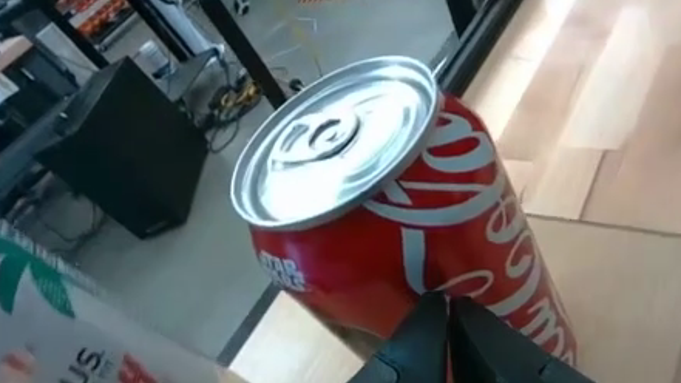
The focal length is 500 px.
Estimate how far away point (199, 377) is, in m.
0.18
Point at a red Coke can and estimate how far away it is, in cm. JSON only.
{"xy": [374, 198], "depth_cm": 10.0}
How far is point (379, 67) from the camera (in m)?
0.12
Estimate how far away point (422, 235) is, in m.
0.10
